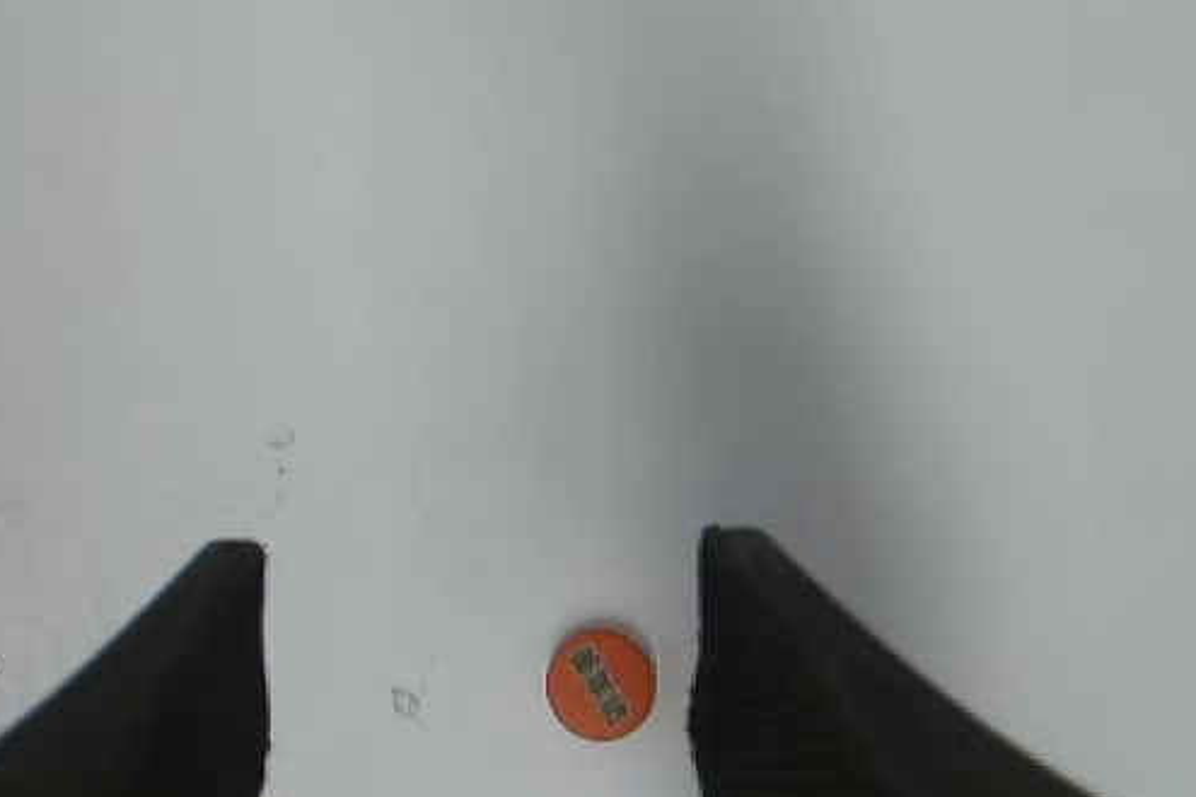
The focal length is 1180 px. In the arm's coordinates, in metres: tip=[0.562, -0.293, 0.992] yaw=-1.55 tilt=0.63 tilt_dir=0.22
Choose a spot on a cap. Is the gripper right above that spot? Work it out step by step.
Cap: pixel (600, 679)
Spot straight below the gripper: (577, 611)
Error right in the image ≈ 0.006 m
Error up in the image ≈ -0.017 m
Image right, in the arm's axes = (cos(yaw), sin(yaw)) = (cos(-1.55), sin(-1.55)) = (0.021, -1.000)
Image up, in the arm's axes = (-sin(yaw), cos(yaw)) = (1.000, 0.021)
Move = error right · image right + error up · image up = 0.006 · (0.021, -1.000) + (-0.017) · (1.000, 0.021) = (-0.017, -0.006) m
New position = tip + move = (0.562, -0.293) + (-0.017, -0.006) = (0.545, -0.299) m
Distance to move = √((-0.017)² + (-0.006)²) = 0.018 m
Lined up (within 0.02 m)? 0.018 < 0.02, so yes
